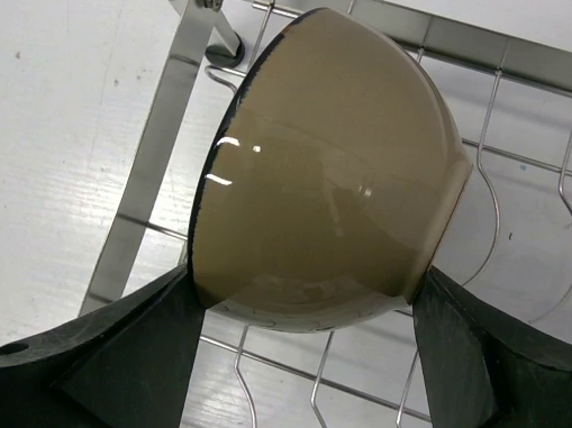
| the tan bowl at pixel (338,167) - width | 66 mm |
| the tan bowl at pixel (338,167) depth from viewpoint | 108 mm |
